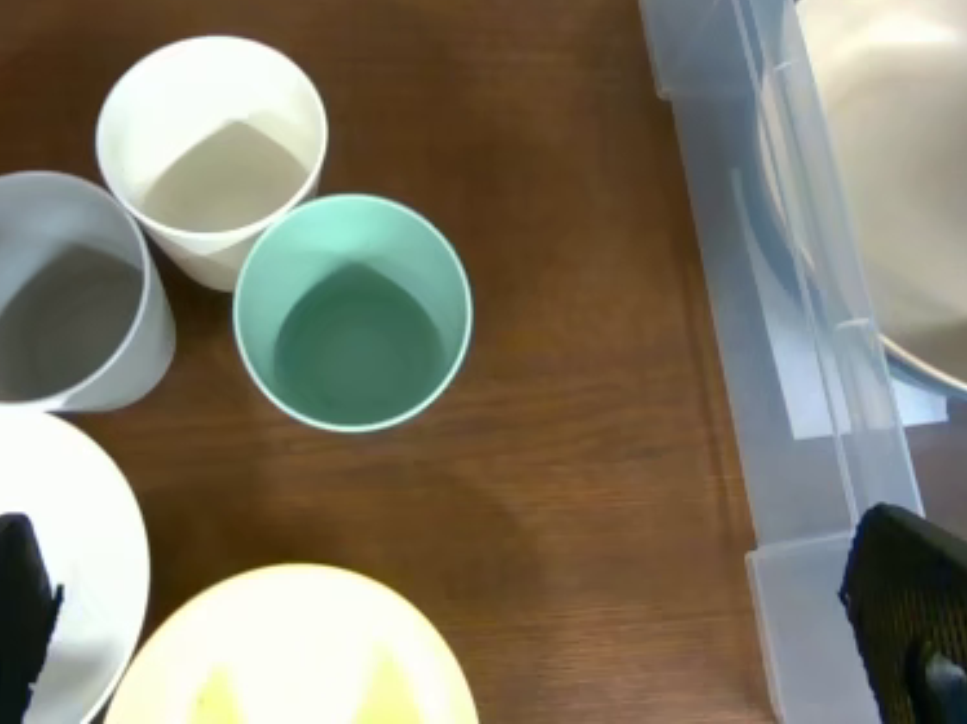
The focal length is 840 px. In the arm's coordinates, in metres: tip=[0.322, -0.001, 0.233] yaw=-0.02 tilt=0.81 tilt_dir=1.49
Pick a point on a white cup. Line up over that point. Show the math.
White cup: pixel (210, 117)
Where the gripper would land: (407, 563)
Error right in the image ≈ -0.082 m
Error up in the image ≈ 0.163 m
Image right, in the arm's axes = (cos(yaw), sin(yaw)) = (cos(-0.02), sin(-0.02)) = (1.000, -0.020)
Image up, in the arm's axes = (-sin(yaw), cos(yaw)) = (0.020, 1.000)
Move = error right * image right + error up * image up = -0.082 * (1.000, -0.020) + 0.163 * (0.020, 1.000) = (-0.079, 0.165) m
Goal = tip + move = (0.322, -0.001) + (-0.079, 0.165) = (0.243, 0.164) m
Length of the move = sqrt((-0.079)^2 + 0.165^2) = 0.183 m
Lined up before the move (within 0.02 m)? 0.183 >= 0.02, so no
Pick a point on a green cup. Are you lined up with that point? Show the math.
Green cup: pixel (355, 293)
Where the gripper would land: (407, 563)
Error right in the image ≈ -0.024 m
Error up in the image ≈ 0.104 m
Image right, in the arm's axes = (cos(yaw), sin(yaw)) = (cos(-0.02), sin(-0.02)) = (1.000, -0.020)
Image up, in the arm's axes = (-sin(yaw), cos(yaw)) = (0.020, 1.000)
Move = error right * image right + error up * image up = -0.024 * (1.000, -0.020) + 0.104 * (0.020, 1.000) = (-0.022, 0.104) m
Goal = tip + move = (0.322, -0.001) + (-0.022, 0.104) = (0.300, 0.103) m
Length of the move = sqrt((-0.022)^2 + 0.104^2) = 0.106 m
Lined up (within 0.02 m)? 0.106 >= 0.02, so no
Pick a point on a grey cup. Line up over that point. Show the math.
Grey cup: pixel (32, 301)
Where the gripper would land: (407, 563)
Error right in the image ≈ -0.148 m
Error up in the image ≈ 0.093 m
Image right, in the arm's axes = (cos(yaw), sin(yaw)) = (cos(-0.02), sin(-0.02)) = (1.000, -0.020)
Image up, in the arm's axes = (-sin(yaw), cos(yaw)) = (0.020, 1.000)
Move = error right * image right + error up * image up = -0.148 * (1.000, -0.020) + 0.093 * (0.020, 1.000) = (-0.146, 0.096) m
Goal = tip + move = (0.322, -0.001) + (-0.146, 0.096) = (0.176, 0.095) m
Length of the move = sqrt((-0.146)^2 + 0.096^2) = 0.175 m
Lined up before the move (within 0.02 m)? 0.175 >= 0.02, so no
